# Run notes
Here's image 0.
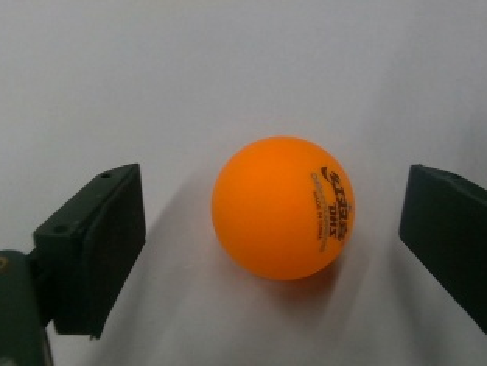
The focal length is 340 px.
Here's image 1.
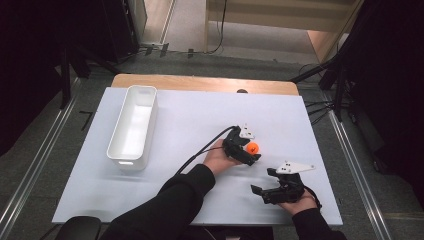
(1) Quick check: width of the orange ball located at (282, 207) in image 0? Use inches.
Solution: 1.4 in
